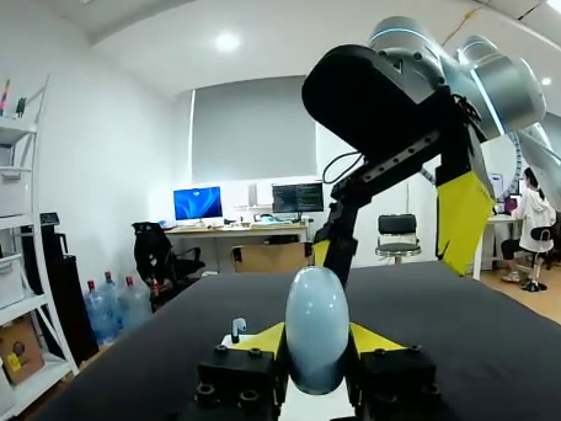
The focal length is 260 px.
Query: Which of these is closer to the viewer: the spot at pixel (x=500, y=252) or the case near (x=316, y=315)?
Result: The case near (x=316, y=315)
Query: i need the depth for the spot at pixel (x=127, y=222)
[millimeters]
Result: 2279 millimeters
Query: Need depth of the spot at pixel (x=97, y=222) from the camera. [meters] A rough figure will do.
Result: 1.88 meters
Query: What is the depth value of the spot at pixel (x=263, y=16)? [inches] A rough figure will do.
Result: 67 inches
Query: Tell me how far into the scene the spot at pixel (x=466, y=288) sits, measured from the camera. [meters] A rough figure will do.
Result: 0.41 meters
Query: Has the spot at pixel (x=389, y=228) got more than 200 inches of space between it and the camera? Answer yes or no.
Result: No
